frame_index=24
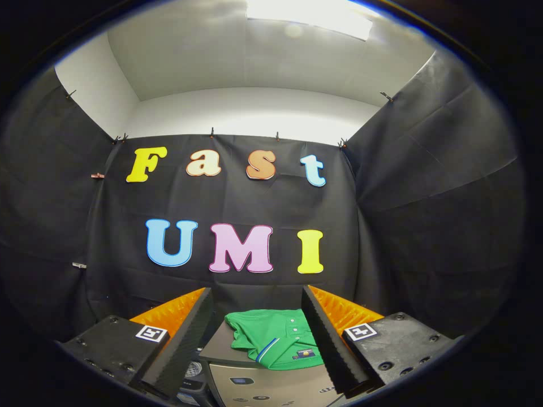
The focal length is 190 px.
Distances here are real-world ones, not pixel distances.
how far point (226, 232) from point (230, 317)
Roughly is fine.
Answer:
653 mm or so.
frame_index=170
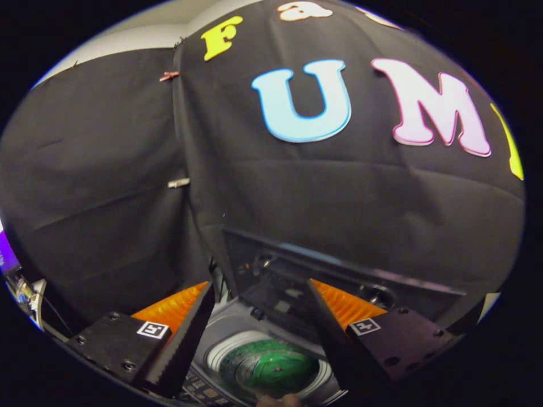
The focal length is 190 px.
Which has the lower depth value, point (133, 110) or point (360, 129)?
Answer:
point (360, 129)
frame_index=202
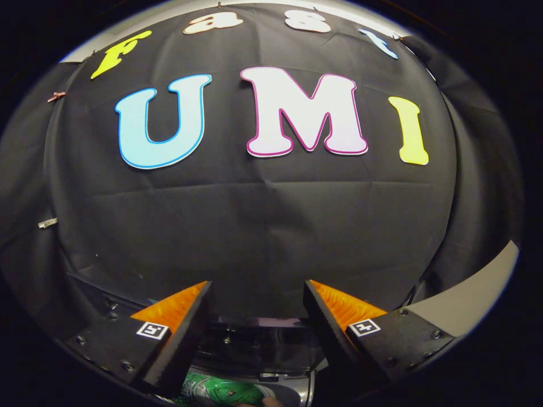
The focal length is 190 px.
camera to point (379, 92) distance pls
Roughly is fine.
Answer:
Approximately 437 mm.
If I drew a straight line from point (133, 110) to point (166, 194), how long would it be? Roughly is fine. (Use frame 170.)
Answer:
They're about 580 mm apart.
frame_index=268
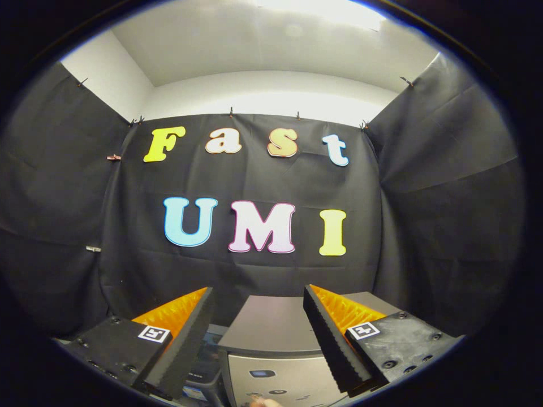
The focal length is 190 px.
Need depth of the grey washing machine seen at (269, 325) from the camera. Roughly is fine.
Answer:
It's about 321 mm away.
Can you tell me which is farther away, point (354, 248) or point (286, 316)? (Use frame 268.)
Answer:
Point (354, 248), I'd say.
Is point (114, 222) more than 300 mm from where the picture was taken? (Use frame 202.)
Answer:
yes
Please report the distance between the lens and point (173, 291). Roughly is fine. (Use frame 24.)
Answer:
It's about 811 mm away.
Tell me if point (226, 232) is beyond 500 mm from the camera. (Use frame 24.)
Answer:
yes
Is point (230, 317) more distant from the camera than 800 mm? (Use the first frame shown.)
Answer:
no
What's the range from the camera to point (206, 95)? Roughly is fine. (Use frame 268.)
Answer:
Point (206, 95) sits about 1551 mm away.
